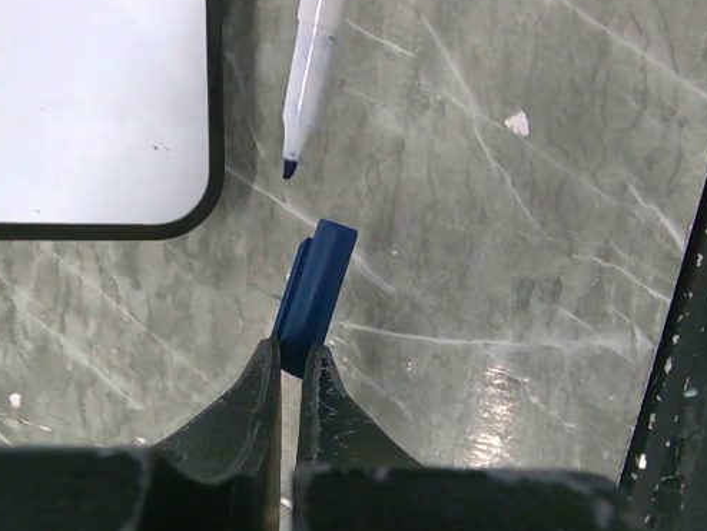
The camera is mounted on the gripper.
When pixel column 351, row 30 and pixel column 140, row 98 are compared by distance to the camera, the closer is pixel column 140, row 98.
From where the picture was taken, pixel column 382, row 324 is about 227 mm away.
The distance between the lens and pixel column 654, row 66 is 219 mm.
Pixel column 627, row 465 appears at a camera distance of 219 mm.
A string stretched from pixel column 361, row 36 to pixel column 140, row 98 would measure 91 mm.
